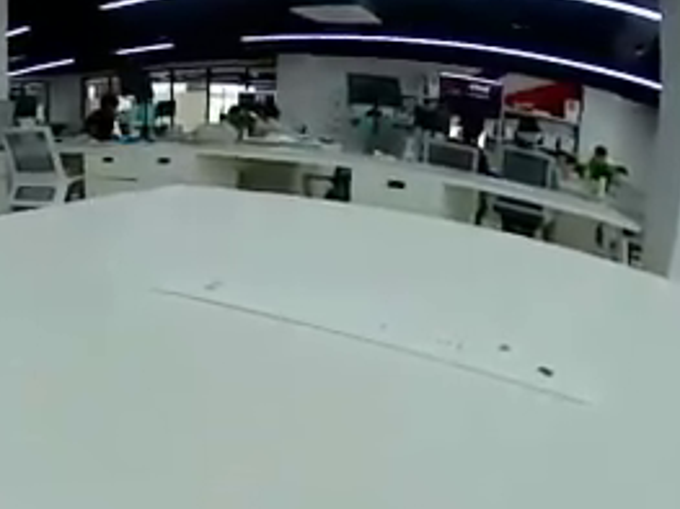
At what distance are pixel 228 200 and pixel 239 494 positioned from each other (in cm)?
69.4

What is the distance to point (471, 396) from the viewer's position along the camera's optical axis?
0.865 ft

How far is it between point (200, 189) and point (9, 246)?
0.47m

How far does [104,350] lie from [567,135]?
602.8cm

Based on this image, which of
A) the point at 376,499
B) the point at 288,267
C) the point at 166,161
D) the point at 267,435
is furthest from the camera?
the point at 166,161

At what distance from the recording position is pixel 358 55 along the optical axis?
573.8cm

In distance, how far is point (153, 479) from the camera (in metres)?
0.17

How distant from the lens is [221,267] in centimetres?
44.5

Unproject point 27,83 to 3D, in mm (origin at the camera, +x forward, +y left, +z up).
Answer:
(5079, 3198, 2074)

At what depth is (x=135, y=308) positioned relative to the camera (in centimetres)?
33.0

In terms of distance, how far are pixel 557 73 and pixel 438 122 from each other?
77.65 inches

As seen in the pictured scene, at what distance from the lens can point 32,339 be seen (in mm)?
268

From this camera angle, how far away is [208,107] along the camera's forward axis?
5.34 metres

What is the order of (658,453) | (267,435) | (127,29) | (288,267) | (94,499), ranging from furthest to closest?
(127,29), (288,267), (658,453), (267,435), (94,499)

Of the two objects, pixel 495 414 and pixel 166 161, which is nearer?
pixel 495 414

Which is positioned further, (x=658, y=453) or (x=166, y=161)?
(x=166, y=161)

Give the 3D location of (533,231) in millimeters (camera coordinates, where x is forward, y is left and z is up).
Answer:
(4185, -1556, 252)

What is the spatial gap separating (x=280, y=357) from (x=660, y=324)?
0.40 m

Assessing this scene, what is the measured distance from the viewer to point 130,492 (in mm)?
158

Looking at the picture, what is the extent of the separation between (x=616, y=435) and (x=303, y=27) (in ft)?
19.22

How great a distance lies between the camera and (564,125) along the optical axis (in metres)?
5.49

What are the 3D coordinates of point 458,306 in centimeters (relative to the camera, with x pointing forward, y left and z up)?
(41.3, -9.2, -3.6)

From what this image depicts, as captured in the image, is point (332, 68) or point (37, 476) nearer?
point (37, 476)
